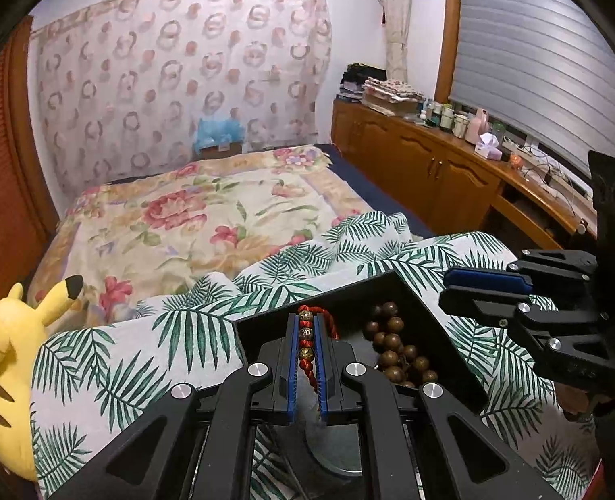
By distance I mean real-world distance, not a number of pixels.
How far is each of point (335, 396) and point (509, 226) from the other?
1459mm

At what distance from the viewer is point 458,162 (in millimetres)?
1065

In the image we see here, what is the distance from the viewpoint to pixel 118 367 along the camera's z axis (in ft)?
0.495

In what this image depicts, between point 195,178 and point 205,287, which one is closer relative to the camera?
point 205,287

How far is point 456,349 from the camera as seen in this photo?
0.443 feet

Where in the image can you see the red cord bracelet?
(307, 344)

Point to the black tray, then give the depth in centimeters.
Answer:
(422, 321), 16.2 centimeters

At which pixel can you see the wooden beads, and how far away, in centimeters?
[391, 342], 16.8 centimeters

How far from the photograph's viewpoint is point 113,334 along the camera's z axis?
0.565 feet

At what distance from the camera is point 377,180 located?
5.554ft

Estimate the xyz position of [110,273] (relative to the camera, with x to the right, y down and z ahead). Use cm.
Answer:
(-58.0, 6.4, 55.9)

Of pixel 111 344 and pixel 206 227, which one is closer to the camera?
pixel 111 344

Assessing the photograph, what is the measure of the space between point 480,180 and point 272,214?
1010 mm

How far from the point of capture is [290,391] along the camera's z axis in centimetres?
7.1

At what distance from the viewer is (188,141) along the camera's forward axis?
1.584 m

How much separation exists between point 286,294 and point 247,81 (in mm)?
1859

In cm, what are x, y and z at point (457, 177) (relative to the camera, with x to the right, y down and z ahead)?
(79.0, -39.2, 110.0)

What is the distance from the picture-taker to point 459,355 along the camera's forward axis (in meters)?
0.132

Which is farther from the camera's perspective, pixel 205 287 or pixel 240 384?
pixel 205 287

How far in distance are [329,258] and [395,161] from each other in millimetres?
1177
